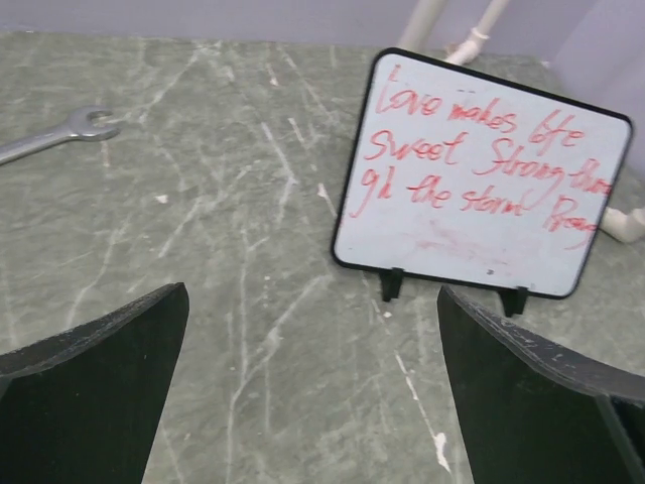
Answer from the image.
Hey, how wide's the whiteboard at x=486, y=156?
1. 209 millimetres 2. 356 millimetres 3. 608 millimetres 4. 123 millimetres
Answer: 1
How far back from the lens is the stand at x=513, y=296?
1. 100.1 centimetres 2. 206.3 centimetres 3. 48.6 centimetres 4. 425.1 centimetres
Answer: 3
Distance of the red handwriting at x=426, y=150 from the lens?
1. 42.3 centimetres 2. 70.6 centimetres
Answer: 1
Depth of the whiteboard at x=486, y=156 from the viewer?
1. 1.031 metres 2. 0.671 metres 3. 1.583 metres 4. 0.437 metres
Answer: 4
